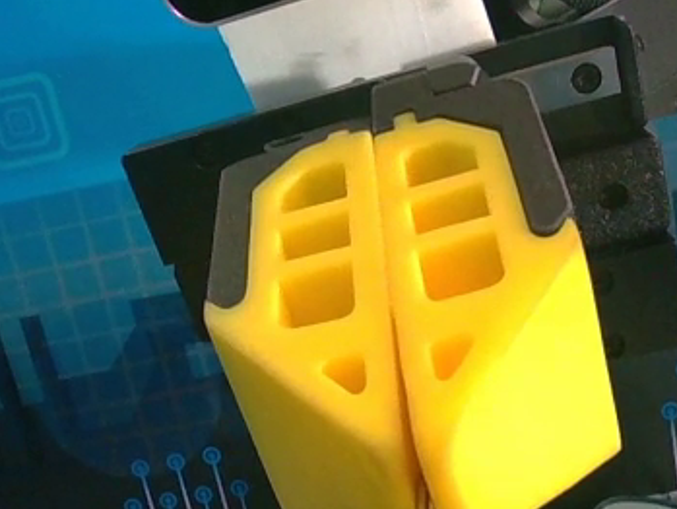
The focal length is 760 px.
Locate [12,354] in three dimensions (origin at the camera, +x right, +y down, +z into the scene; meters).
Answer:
(-0.308, 0.096, 0.738)

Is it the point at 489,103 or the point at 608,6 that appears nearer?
the point at 489,103

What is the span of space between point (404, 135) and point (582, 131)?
4.9cm

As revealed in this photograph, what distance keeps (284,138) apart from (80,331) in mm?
635

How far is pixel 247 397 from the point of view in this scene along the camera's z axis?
95 millimetres

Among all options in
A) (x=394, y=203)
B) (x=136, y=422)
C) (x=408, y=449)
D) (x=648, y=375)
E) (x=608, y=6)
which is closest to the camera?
(x=408, y=449)

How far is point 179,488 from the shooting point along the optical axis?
74.8 cm

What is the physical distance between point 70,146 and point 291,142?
606mm

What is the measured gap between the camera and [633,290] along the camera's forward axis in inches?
5.73

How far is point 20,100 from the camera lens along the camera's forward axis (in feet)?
2.27

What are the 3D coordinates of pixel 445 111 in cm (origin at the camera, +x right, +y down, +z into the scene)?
(1.7, -2.2, 12.0)

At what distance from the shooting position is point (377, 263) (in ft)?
0.32

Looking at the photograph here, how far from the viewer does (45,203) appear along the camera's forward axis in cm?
70.7

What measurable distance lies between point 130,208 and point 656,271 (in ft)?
2.01

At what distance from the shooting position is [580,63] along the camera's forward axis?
14.5cm

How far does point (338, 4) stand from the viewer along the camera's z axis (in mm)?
147

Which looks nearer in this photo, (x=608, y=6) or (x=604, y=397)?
(x=604, y=397)

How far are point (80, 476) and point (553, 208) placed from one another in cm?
75.4

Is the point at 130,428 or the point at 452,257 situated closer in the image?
the point at 452,257

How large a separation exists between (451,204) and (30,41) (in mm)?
666

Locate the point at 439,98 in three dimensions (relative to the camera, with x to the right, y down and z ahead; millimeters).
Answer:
(17, -25, 124)

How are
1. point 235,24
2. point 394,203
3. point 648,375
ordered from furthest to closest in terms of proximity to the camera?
point 648,375, point 235,24, point 394,203

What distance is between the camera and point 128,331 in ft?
2.37
